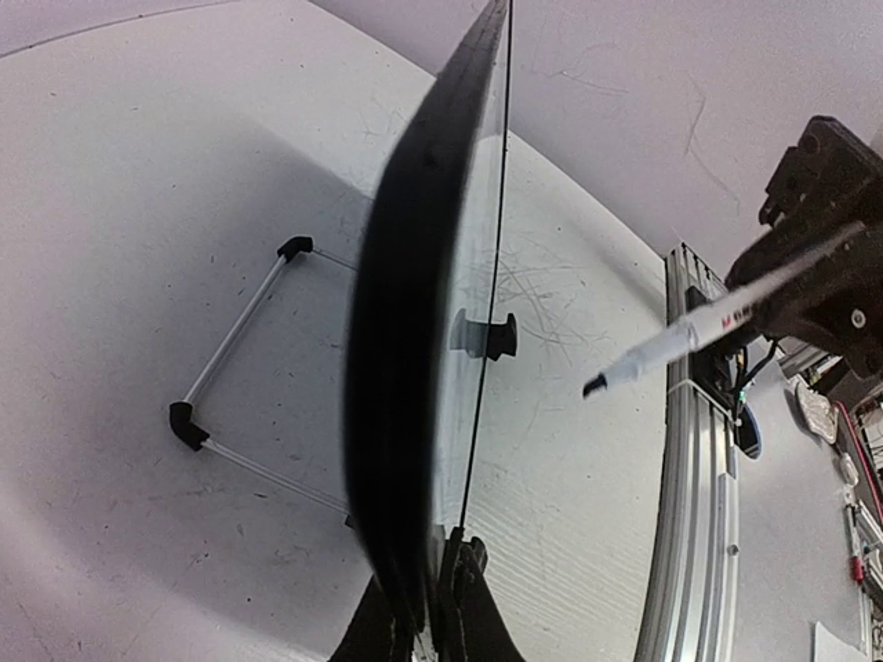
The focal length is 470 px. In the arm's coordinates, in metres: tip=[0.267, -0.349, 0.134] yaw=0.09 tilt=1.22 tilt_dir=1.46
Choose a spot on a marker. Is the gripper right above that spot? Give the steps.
Marker: pixel (719, 317)
Spot straight below the gripper: (296, 606)
Gap right in the image ≈ 0.063 m
Gap up in the image ≈ 0.054 m
Image right, in the arm's axes = (cos(yaw), sin(yaw)) = (cos(0.09), sin(0.09)) = (0.996, 0.090)
Image up, in the arm's axes = (-sin(yaw), cos(yaw)) = (-0.090, 0.996)
Move = gap right × image right + gap up × image up = 0.063 × (0.996, 0.090) + 0.054 × (-0.090, 0.996) = (0.058, 0.059) m
Goal = tip + move = (0.267, -0.349) + (0.058, 0.059) = (0.325, -0.290) m
Distance to move = √(0.058² + 0.059²) = 0.083 m
Lined up (within 0.02 m)? 0.083 ≥ 0.02, so no
